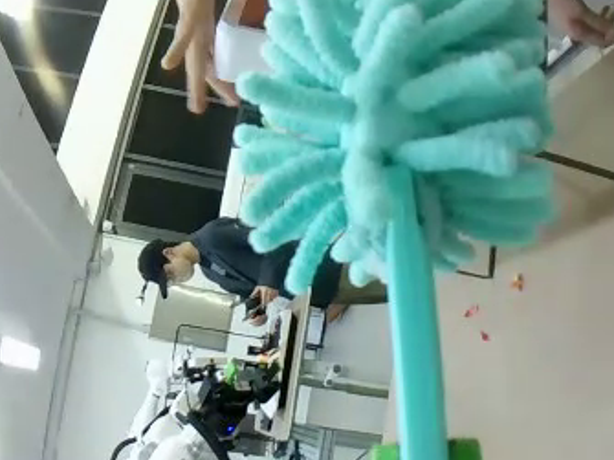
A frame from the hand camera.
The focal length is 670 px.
pixel of the teal fluffy duster = (x=398, y=65)
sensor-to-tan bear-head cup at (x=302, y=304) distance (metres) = not in frame
depth to the surface at (x=149, y=109) (metres) = 6.30
camera depth of the surface at (x=470, y=206) (metres) = 0.15
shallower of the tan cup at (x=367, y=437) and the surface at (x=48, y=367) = not in frame
